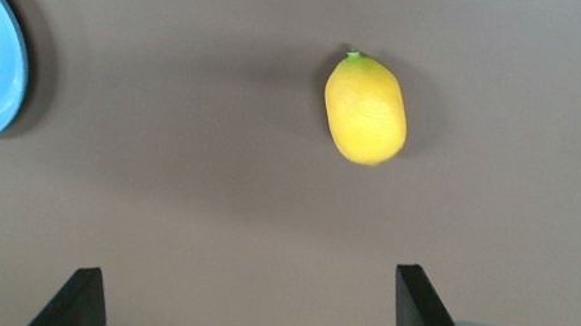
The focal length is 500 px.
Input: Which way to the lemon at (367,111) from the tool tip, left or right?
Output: Right.
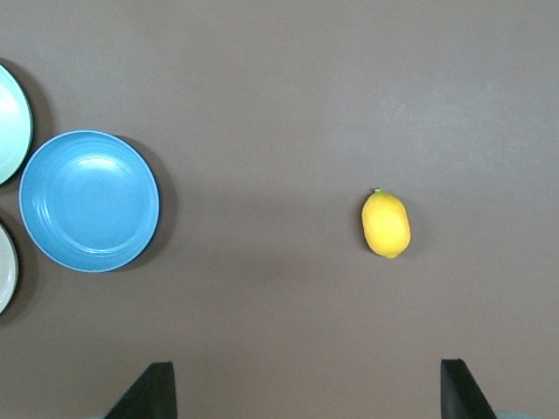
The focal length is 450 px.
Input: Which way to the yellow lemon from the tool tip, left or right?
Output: Right.
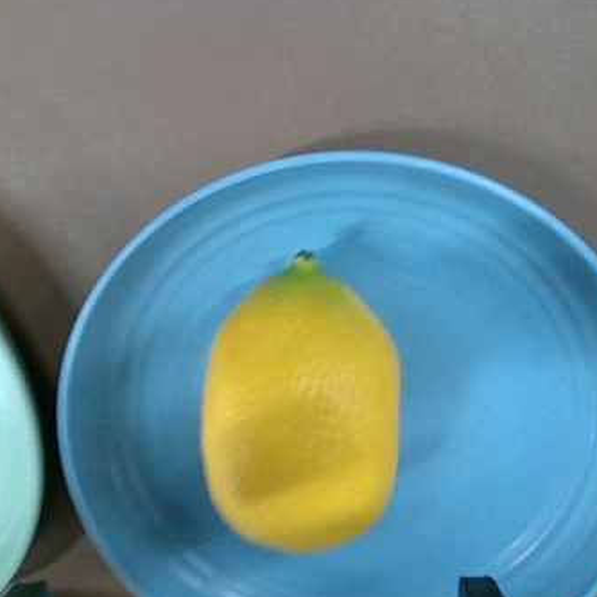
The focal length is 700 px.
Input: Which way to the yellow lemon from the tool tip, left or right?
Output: Right.
